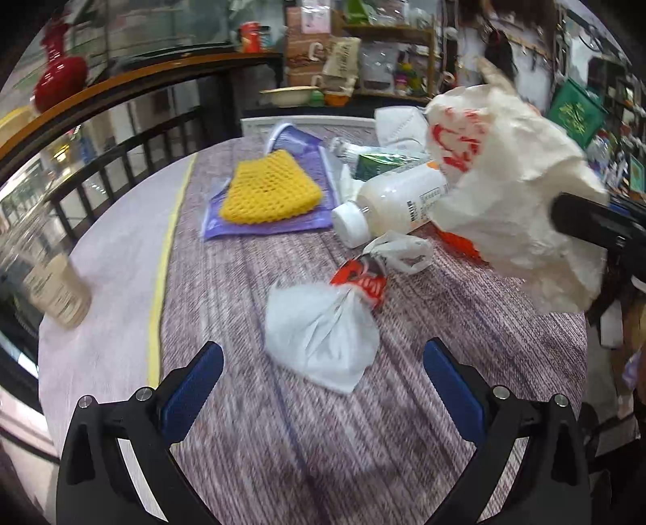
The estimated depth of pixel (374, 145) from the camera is 448 millimeters.
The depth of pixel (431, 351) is 101 millimeters.
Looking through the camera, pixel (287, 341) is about 139 millimeters away.
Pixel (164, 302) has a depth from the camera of 185 millimeters.
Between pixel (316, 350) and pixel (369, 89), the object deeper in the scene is pixel (369, 89).
